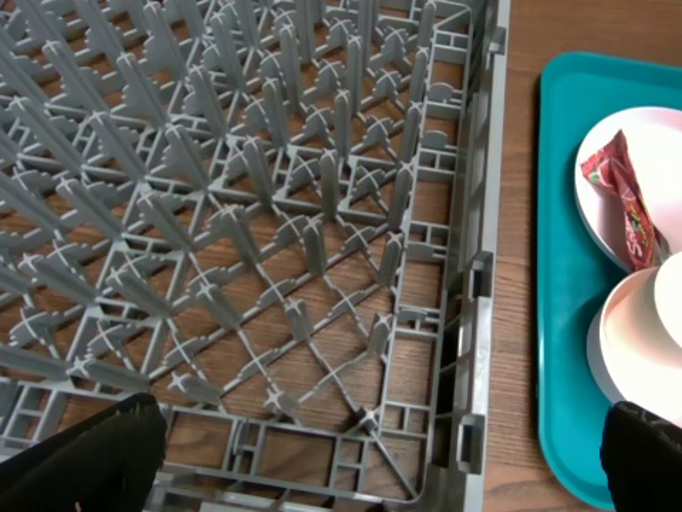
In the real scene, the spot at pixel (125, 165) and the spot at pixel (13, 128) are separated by 11.8 centimeters, point to point.
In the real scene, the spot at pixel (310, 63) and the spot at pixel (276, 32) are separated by 4.4 centimeters, point to point.
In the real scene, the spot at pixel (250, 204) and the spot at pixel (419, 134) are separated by 15.7 centimeters, point to point.
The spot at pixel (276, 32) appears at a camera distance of 44.5 centimeters.
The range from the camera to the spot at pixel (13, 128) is 40.6 centimeters.
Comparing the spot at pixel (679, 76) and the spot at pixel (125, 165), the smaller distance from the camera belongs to the spot at pixel (125, 165).
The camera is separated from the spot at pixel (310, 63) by 44.4 centimeters.
